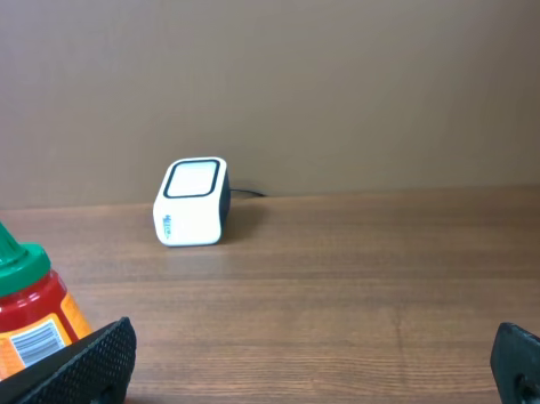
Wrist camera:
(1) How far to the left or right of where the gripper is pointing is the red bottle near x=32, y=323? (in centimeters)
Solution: Left: 16.0 cm.
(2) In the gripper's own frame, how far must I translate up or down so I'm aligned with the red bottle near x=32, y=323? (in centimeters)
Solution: Down: 7.7 cm.
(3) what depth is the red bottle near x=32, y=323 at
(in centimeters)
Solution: 20.8 cm.
